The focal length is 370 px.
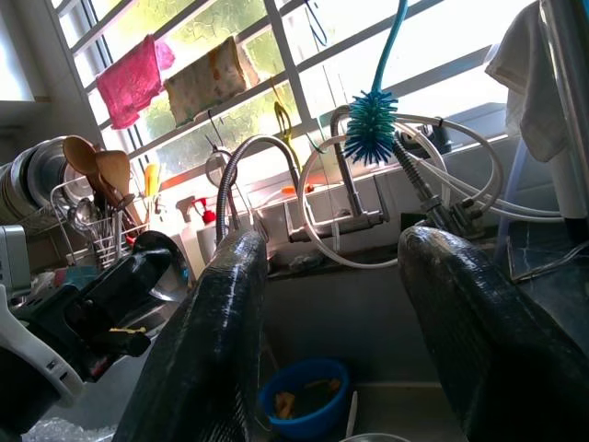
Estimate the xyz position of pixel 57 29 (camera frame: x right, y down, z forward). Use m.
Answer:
(-0.629, -0.490, 0.972)

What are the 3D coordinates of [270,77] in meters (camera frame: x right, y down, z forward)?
(-0.044, -0.262, 0.708)

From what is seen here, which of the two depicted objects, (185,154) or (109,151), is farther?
(185,154)

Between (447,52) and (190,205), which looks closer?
(447,52)

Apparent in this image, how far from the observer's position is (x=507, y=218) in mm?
480

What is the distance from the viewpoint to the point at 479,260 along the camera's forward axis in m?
0.074

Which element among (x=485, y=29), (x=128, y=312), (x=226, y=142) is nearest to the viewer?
(x=128, y=312)

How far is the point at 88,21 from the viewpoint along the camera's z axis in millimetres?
963

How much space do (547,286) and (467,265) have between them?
0.337m

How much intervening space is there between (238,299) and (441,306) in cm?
4.3

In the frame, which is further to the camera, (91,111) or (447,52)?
(91,111)

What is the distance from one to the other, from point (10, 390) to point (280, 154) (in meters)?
0.607

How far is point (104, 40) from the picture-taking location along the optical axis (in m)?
0.967

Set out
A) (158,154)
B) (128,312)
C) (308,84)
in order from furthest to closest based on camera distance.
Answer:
(158,154), (308,84), (128,312)

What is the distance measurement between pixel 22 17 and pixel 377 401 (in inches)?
52.08

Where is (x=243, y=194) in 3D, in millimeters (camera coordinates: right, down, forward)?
(-105, -38, 775)

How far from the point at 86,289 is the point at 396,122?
0.385 metres

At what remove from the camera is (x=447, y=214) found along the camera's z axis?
0.406 meters

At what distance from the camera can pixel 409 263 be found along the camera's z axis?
0.096 metres

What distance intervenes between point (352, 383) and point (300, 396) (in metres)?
0.097

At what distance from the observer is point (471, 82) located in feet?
1.832

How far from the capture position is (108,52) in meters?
0.968

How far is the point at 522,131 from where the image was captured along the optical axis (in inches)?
15.16
